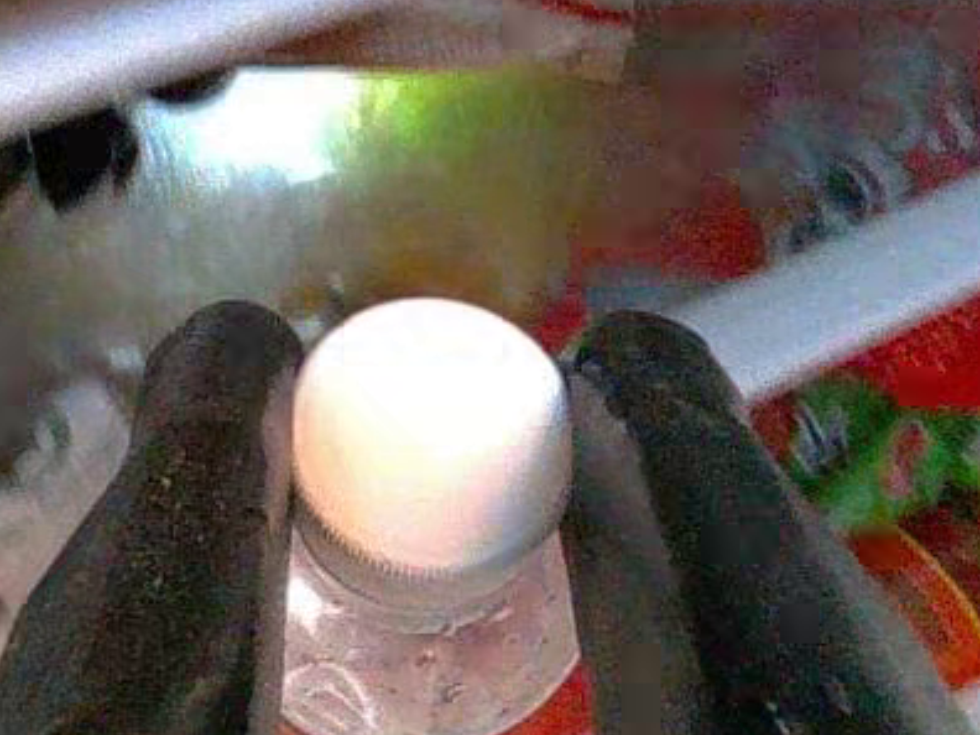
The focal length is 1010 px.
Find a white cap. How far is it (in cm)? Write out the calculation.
Position in the image: (429, 402)
Edge pixels: (433, 300), (433, 577)
Apparent size = 577 - 300 = 277 px
Real size ≈ 2.7 cm
Depth = focal length × real size / apparent size = 1010 × 2.7 / 277 = 9.8 cm
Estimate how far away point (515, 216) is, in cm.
27.8
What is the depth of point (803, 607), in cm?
6.1
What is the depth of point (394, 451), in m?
0.091
